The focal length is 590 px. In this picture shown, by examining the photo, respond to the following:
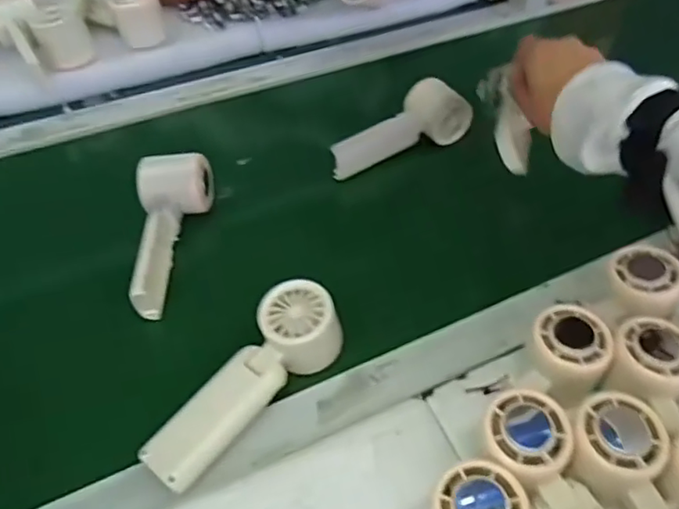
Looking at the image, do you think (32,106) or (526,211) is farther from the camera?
(32,106)

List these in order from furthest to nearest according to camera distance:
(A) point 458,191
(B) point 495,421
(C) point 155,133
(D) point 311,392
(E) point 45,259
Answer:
(C) point 155,133 > (E) point 45,259 > (A) point 458,191 > (D) point 311,392 > (B) point 495,421

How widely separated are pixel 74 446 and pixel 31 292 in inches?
7.23

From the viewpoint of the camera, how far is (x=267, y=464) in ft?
1.387

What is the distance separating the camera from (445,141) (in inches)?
24.61

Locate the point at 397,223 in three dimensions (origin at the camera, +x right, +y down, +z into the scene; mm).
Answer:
(65, -35, 649)

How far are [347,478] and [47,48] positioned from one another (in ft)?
1.883

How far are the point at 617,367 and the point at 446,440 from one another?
127mm

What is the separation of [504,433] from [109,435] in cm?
52.2

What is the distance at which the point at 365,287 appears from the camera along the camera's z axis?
0.659 m

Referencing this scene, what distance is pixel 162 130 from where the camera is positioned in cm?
83.9

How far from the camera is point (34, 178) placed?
2.411 ft

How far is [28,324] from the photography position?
70.5 centimetres

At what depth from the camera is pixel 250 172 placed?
3.026 ft

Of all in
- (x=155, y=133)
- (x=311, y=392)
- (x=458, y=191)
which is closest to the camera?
(x=311, y=392)

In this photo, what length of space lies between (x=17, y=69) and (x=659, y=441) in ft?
2.323

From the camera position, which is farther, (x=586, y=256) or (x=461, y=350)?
(x=586, y=256)

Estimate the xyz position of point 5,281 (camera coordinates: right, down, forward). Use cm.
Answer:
(-38.1, 3.1, 71.0)

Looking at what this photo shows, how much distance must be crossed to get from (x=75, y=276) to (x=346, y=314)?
0.346 metres

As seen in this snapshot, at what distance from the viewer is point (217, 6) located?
752 mm

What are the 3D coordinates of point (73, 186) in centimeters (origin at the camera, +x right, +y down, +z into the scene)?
(-33.0, -8.5, 76.1)

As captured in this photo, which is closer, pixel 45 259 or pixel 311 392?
pixel 311 392

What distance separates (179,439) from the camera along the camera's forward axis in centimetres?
41.0
